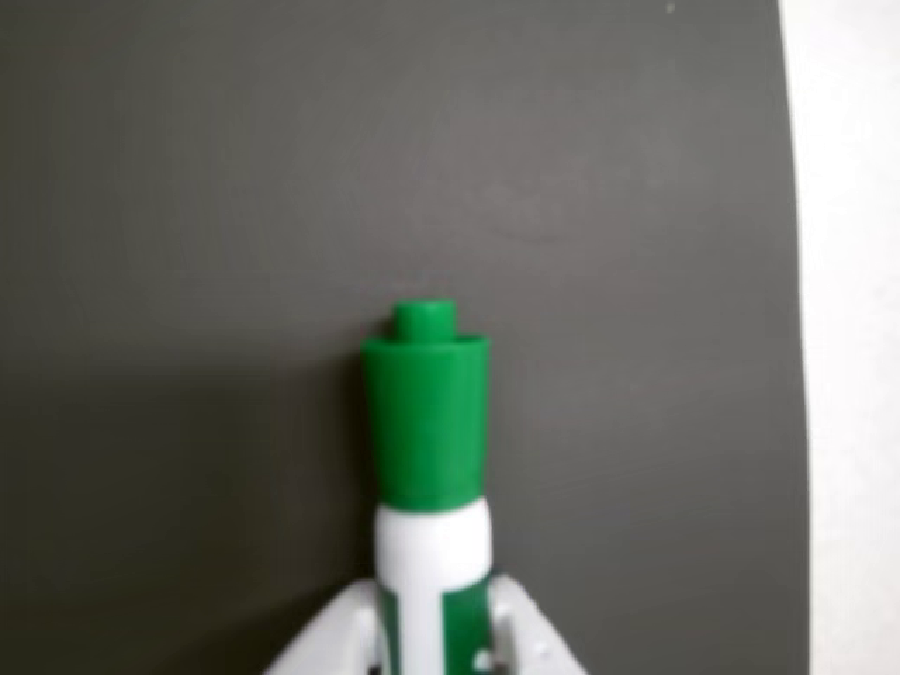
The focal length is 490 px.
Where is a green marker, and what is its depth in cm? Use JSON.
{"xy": [426, 371], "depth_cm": 6.9}
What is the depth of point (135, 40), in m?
0.076
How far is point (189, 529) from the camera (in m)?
0.089
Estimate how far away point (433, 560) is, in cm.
7.5
